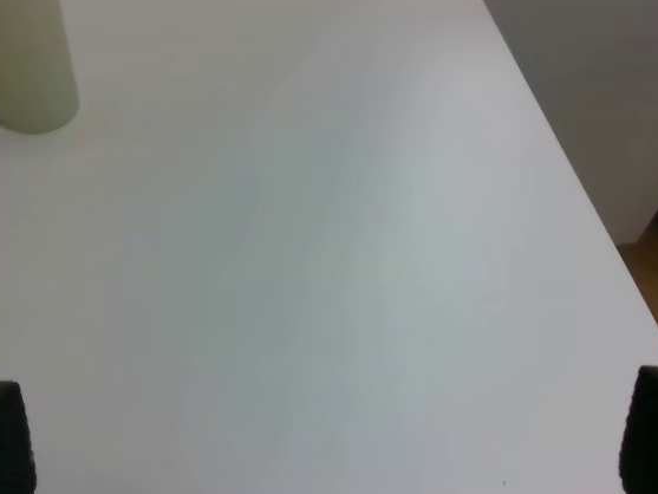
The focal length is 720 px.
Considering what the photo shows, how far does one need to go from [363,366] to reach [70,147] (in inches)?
9.76

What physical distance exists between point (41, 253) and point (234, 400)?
14.9 centimetres

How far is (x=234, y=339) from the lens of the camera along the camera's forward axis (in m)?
0.397

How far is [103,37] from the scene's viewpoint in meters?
0.560

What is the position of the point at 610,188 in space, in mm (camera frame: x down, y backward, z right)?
(-95, -1199, 460)

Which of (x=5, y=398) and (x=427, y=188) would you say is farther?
(x=427, y=188)

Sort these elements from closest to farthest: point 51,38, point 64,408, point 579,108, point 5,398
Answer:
point 5,398
point 64,408
point 51,38
point 579,108

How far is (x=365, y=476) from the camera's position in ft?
1.161

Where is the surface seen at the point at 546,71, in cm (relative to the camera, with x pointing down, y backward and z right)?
(-22.8, -95.3, 28.2)

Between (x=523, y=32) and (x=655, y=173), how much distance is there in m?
0.466

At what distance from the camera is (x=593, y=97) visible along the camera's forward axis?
1.019 m

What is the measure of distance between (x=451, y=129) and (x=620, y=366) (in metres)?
0.209

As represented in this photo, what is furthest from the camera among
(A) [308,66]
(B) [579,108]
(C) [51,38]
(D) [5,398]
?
(B) [579,108]

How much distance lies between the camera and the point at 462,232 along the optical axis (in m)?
0.467

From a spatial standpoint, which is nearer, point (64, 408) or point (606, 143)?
point (64, 408)

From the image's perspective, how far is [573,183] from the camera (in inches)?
19.95

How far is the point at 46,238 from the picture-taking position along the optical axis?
1.406ft

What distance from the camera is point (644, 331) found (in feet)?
1.408

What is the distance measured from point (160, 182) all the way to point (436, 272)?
187mm

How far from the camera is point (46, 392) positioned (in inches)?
14.36

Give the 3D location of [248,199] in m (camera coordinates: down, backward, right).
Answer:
(-0.031, -0.467, -0.052)

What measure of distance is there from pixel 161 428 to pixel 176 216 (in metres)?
0.143
